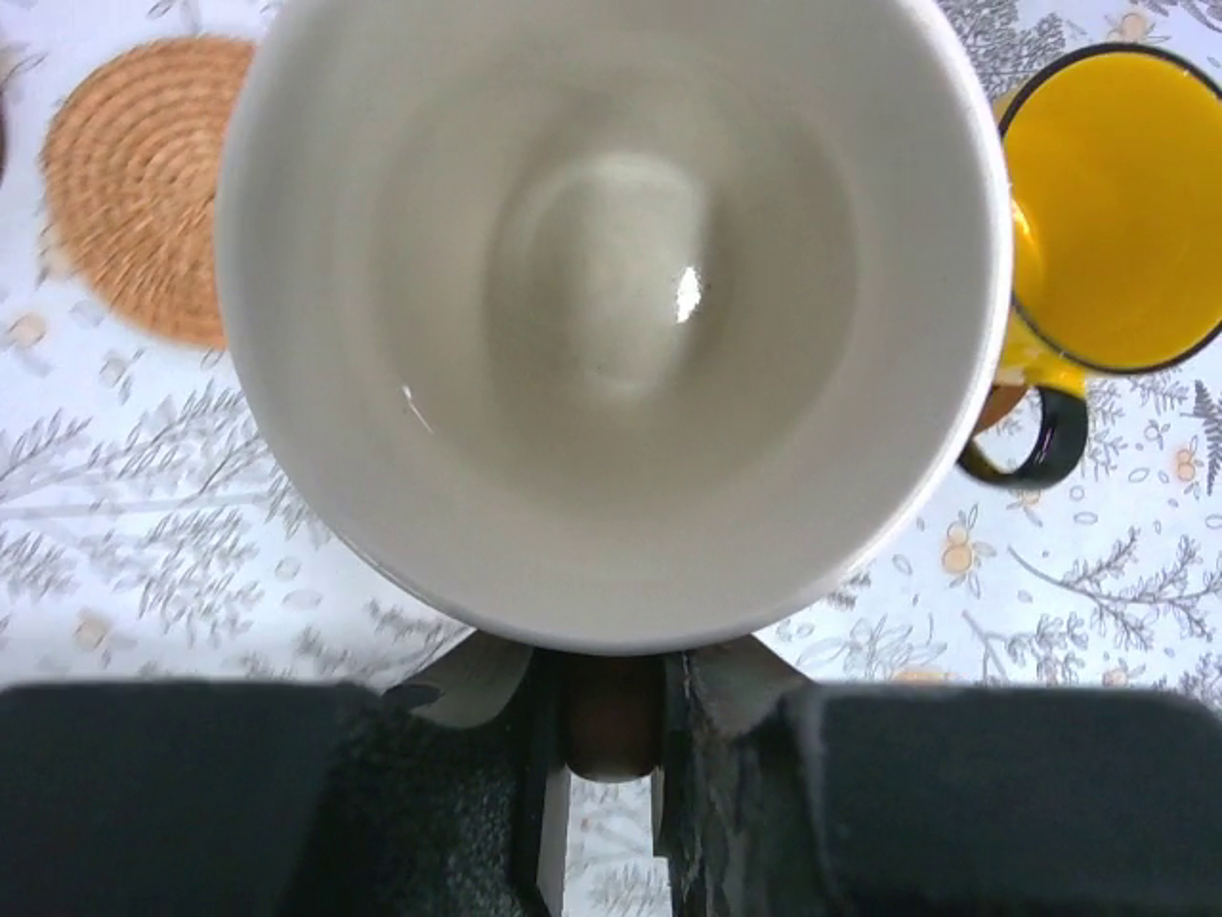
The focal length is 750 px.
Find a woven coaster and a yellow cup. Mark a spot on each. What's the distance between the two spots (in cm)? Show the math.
Woven coaster: pixel (134, 142), depth ≈ 23.0 cm
Yellow cup: pixel (1114, 132), depth ≈ 22.2 cm
Offset in the image plane ≈ 30.0 cm
Depth offset = 23.0 - 22.2 = 0.8 cm
Distance = √(offset in the image plane² + depth offset²) = √(30.0² + 0.8²) = 30.0 cm
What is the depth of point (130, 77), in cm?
23.0
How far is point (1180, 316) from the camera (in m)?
0.21
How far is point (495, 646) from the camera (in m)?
0.09
